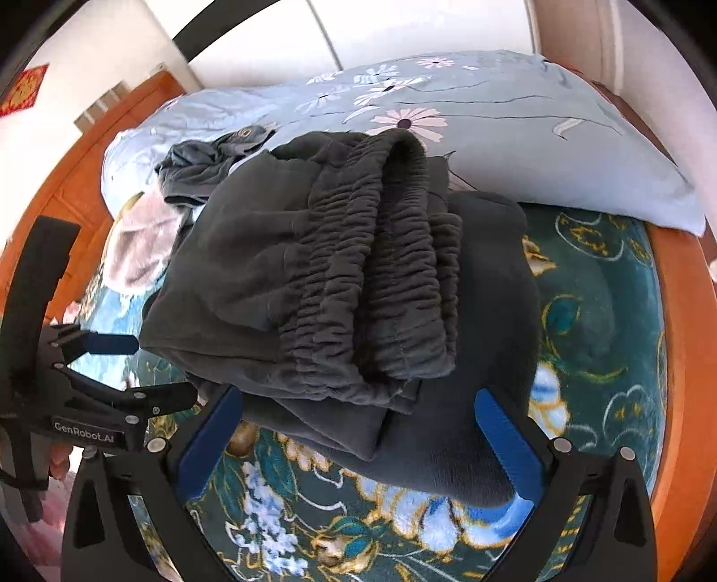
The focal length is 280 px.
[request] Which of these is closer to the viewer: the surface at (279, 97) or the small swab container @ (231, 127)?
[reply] No small swab container in view.
